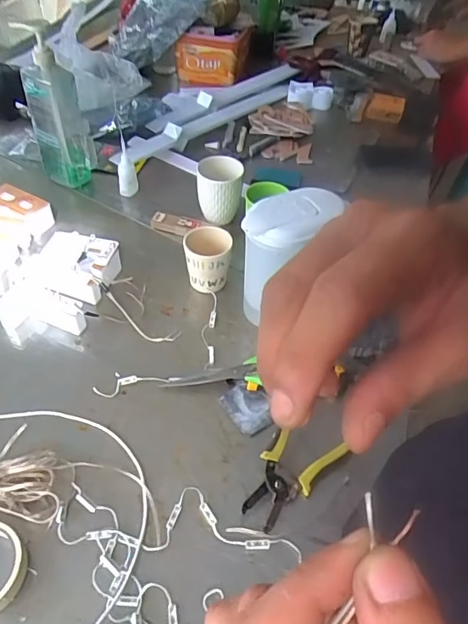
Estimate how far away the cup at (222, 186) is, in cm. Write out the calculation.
Endpoints: (222, 155), (215, 225)
True size: about 12.1 cm
Size in the image = sqrt((222 - 215)^2 + (225 - 155)^2) = 70 px
Focal length: about 490 px
Distance from the camera = focal length * true size / size in the image = 490 * 12.1 / 70 = 84.7 cm
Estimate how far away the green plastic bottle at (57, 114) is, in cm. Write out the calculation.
Endpoints: (28, 20), (77, 188)
True size: about 31.2 cm
Size in the image = sqrt((77 - 28)^2 + (188 - 20)^2) = 175 px
Distance from the camera = focal length * true size / size in the image = 490 * 31.2 / 175 = 87.4 cm
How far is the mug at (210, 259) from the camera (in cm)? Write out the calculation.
Endpoints: (207, 224), (206, 293)
True size: about 10.6 cm
Size in the image = sqrt((207 - 206)^2 + (293 - 224)^2) = 69 px
Distance from the camera = focal length * true size / size in the image = 490 * 10.6 / 69 = 75.3 cm
